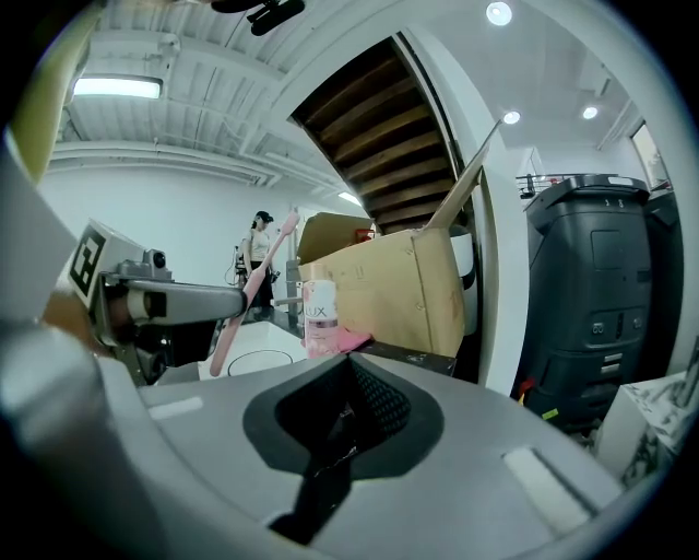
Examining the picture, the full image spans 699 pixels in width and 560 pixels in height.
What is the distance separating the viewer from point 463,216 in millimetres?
1843

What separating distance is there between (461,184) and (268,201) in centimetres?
293.9

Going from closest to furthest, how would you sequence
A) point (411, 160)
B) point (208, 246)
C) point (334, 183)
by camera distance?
point (411, 160) < point (208, 246) < point (334, 183)

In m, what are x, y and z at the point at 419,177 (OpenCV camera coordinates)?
(0.803, -1.122, 1.683)

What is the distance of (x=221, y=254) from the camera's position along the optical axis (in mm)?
1993

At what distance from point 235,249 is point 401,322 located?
8.485 ft

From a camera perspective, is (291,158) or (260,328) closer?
(260,328)

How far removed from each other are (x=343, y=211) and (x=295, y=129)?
7.587 feet

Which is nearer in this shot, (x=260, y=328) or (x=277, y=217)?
(x=260, y=328)

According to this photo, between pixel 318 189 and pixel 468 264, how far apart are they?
2890mm

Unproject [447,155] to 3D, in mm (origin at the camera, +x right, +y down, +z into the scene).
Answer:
(929, -1140, 1257)

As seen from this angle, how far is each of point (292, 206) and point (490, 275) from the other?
306.1 centimetres

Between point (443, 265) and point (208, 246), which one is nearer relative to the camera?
point (443, 265)

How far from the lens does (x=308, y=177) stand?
7.925 feet

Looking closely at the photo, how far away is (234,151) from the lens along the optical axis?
5.719 ft

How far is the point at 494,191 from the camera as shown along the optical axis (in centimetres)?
38.4

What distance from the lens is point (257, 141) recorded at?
4.900ft

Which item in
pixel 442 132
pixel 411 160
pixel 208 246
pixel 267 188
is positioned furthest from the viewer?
pixel 267 188

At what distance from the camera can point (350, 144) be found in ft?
5.167

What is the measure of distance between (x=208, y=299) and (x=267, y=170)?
8.786ft

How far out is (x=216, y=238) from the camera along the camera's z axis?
6.381ft

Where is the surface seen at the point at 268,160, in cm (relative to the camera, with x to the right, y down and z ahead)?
(-112.6, -154.6, 184.3)

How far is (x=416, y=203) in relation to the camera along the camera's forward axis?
2028 millimetres
